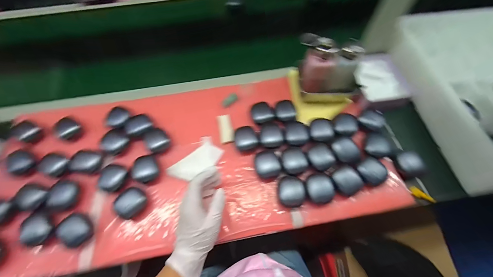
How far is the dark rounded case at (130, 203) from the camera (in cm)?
38.2
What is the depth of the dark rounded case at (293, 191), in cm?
38.9
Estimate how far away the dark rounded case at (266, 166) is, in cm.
41.3
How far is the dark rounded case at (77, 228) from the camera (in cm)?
36.1
